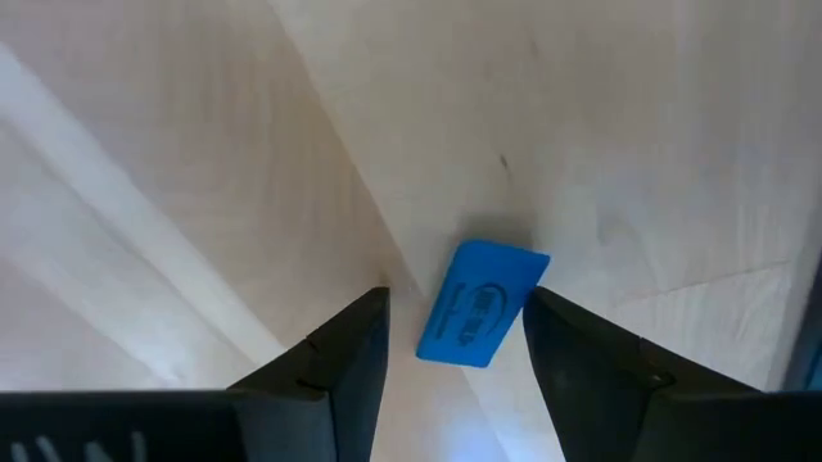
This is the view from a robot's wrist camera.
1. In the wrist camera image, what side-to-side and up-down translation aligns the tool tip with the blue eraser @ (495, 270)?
0.9 centimetres to the right and 1.3 centimetres up in the gripper's frame.
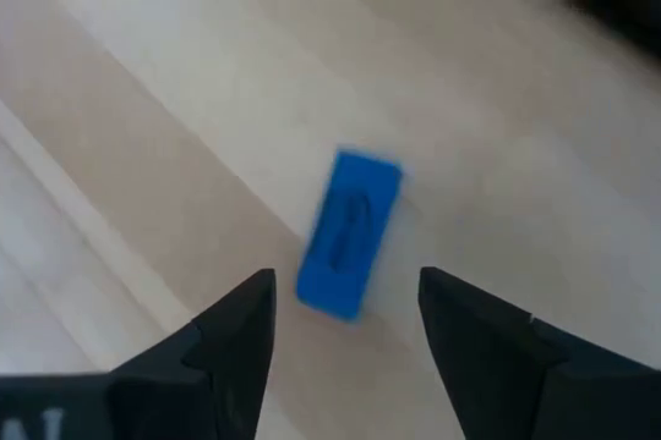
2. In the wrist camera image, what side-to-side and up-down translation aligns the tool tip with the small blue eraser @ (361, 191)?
0.3 centimetres to the right and 2.3 centimetres up in the gripper's frame.
